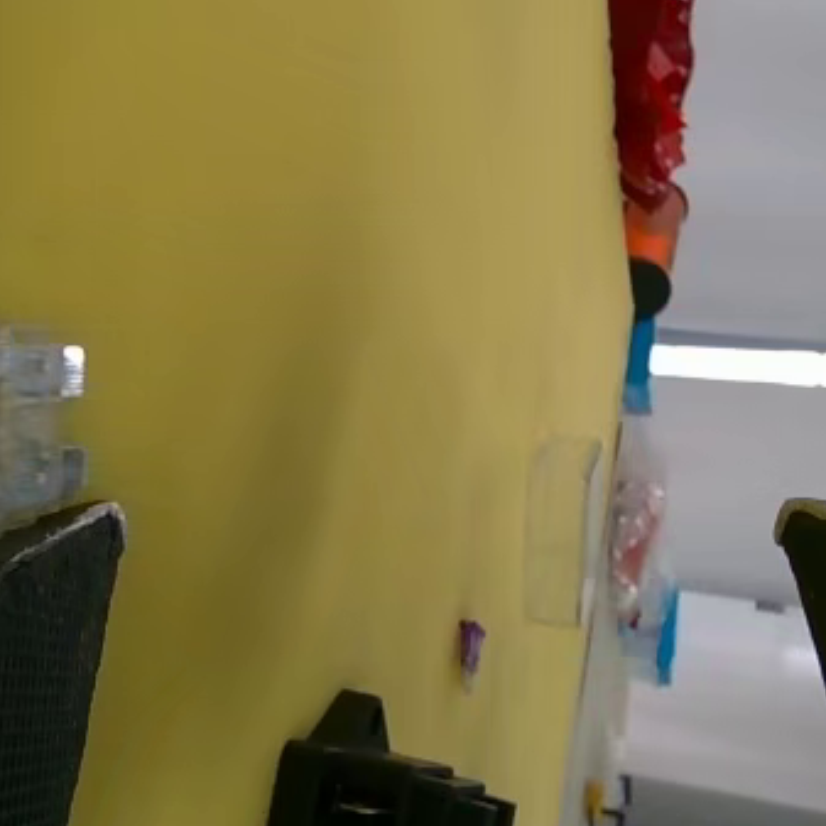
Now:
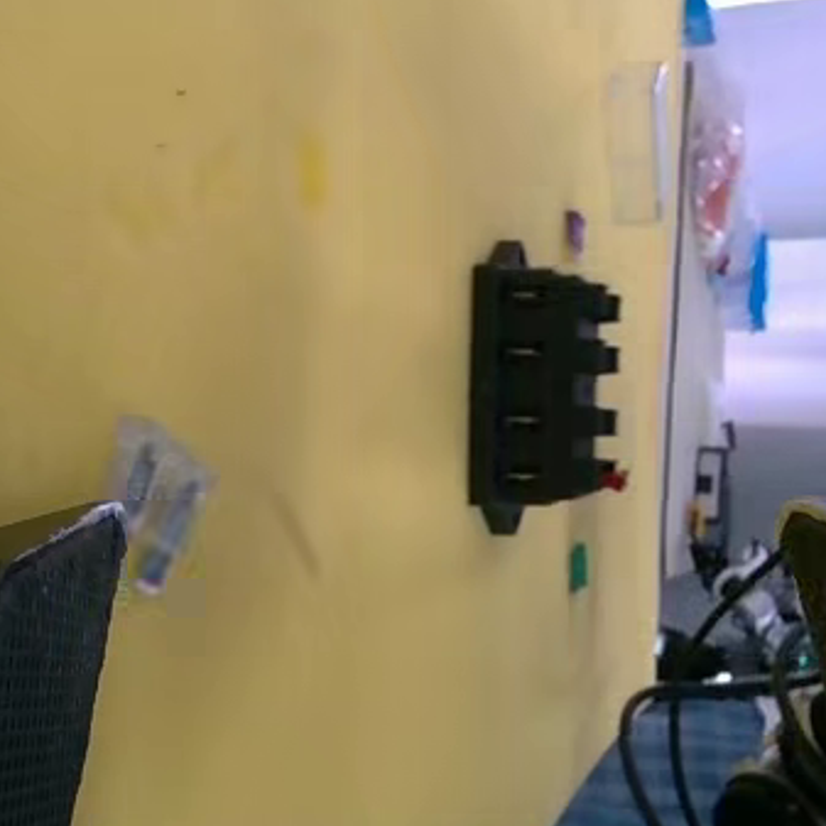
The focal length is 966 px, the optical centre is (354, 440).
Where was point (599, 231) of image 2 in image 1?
[503, 636]
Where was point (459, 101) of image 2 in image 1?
[298, 494]
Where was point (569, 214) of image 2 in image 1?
[465, 625]
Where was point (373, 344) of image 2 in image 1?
out of view
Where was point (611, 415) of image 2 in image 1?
out of view
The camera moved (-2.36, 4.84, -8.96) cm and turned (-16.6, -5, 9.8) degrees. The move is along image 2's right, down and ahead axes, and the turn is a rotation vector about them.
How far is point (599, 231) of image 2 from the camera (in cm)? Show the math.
Match in image 1: (503, 636)
Lens distortion: small
With the camera's turn undone = (503, 636) rotated by (16.6, 5, -9.8) degrees = (596, 320)
Parallax in y = 320 - 231 = 89 px
Pixels from centre = 320 - 440 = -120 px
Depth = (focal length * move down - pixels from centre * move ahead) / parallax = (966 * 4.84 - (-120) * (-8.96)) / 89 = (4675.44 - 1075.2) / 89 = 3600.24 / 89 = 40.5 cm
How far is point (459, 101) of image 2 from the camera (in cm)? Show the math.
Match in image 1: (298, 494)
Lens distortion: small
With the camera's turn undone = (298, 494) rotated by (16.6, 5, -9.8) degrees = (368, 213)
Parallax in y = 213 - 101 = 112 px
Pixels from centre = 213 - 440 = -227 px
Depth = (focal length * move down - pixels from centre * move ahead) / parallax = (966 * 4.84 - (-227) * (-8.96)) / 112 = (4675.44 - 2033.92) / 112 = 2641.52 / 112 = 23.6 cm
